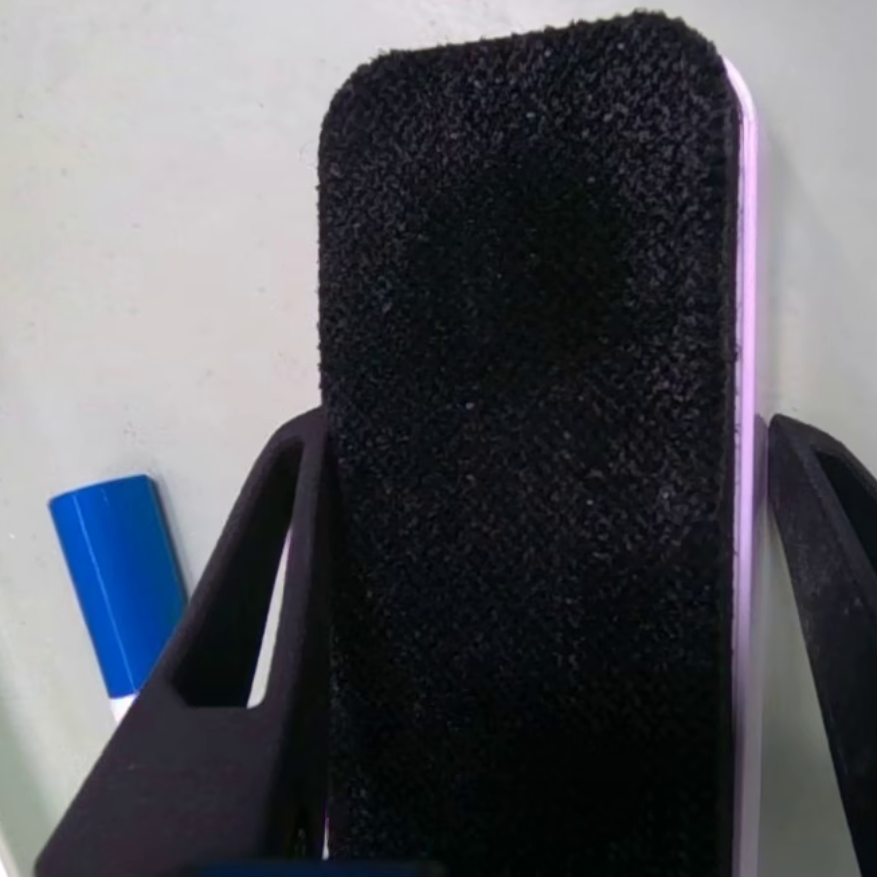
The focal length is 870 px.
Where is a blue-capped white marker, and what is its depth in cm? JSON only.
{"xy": [106, 515], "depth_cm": 13.5}
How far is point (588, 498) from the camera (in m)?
0.113
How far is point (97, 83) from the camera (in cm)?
12.9
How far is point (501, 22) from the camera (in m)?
0.113
